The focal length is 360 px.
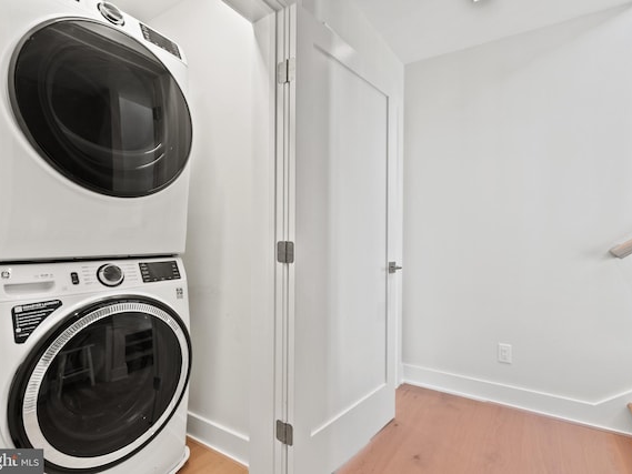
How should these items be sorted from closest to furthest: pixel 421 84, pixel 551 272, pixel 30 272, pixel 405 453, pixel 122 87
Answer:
pixel 30 272 → pixel 122 87 → pixel 405 453 → pixel 551 272 → pixel 421 84

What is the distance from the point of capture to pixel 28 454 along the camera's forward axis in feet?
3.56

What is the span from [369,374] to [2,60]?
1931mm

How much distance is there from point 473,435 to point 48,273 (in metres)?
2.13

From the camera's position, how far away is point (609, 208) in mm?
1995

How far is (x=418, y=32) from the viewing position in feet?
7.52

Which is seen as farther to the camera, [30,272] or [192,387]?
[192,387]

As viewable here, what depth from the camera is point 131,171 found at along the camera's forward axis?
1427 millimetres

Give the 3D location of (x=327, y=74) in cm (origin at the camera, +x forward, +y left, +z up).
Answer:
(158, -5, 71)

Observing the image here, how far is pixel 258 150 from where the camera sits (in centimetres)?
148

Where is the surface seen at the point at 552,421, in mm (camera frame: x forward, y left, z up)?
(2088, -1382, -1076)

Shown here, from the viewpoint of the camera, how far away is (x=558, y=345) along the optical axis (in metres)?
2.15

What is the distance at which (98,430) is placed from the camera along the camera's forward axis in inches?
51.3

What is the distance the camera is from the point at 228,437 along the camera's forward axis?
5.79ft

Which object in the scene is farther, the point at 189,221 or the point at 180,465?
the point at 189,221

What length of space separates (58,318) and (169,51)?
117 centimetres

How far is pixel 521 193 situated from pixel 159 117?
210 cm

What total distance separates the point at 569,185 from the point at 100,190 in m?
2.42

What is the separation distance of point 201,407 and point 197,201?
1088 mm

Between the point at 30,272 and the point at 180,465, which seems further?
the point at 180,465

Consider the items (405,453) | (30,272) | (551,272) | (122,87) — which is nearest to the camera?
(30,272)

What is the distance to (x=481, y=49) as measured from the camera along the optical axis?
240 cm

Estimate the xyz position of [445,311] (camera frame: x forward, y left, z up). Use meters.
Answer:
(2.53, -0.92, -0.52)
